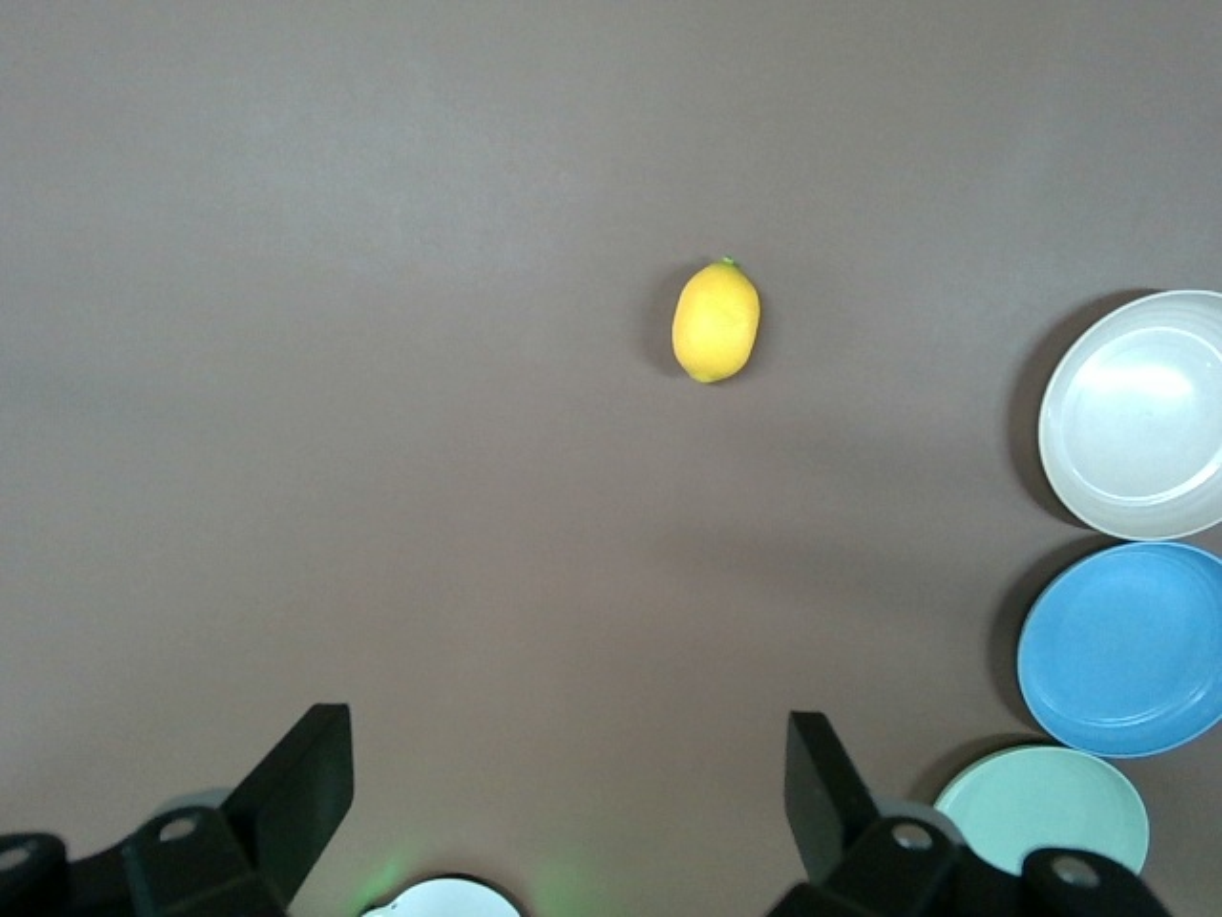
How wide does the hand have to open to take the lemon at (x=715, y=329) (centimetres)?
5.9
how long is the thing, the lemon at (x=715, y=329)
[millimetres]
92
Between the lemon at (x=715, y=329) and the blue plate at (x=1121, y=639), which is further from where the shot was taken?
blue plate
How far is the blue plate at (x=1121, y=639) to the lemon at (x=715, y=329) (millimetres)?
454
